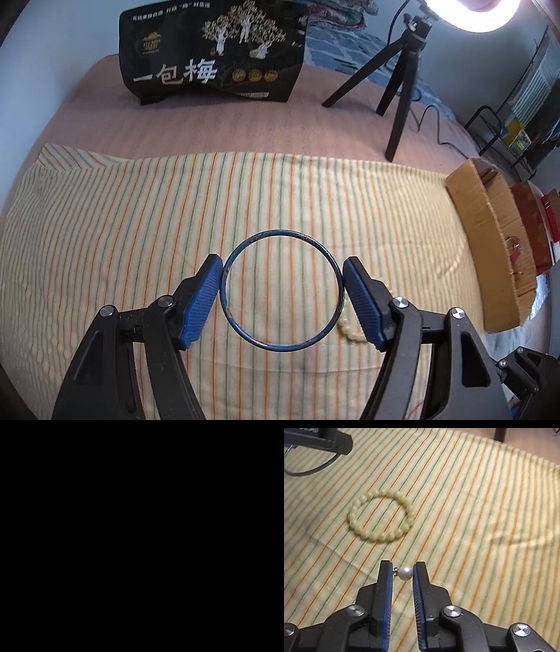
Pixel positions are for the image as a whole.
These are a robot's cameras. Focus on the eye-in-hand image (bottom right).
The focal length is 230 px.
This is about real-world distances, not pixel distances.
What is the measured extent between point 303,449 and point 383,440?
0.349ft

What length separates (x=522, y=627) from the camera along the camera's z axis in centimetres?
7.0

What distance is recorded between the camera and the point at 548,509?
228 mm

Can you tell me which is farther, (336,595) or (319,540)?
(319,540)

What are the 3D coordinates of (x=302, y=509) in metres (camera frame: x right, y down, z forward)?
(-0.118, -0.027, 0.203)

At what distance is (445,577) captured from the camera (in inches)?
7.23

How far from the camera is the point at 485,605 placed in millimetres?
174

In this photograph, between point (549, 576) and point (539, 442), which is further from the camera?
point (539, 442)

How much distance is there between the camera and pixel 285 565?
0.173 metres

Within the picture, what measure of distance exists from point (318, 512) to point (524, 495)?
0.221 metres

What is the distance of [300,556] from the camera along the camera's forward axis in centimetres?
17.9

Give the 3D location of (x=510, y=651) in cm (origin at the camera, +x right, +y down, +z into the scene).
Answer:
(2.9, 3.7, 6.5)

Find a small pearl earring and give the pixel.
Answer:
(404,573)

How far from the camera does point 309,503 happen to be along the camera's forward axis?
0.207 m

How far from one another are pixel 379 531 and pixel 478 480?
0.123 m

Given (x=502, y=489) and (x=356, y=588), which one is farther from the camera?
(x=502, y=489)

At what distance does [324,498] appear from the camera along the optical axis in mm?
212

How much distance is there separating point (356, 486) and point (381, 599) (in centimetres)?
16.7
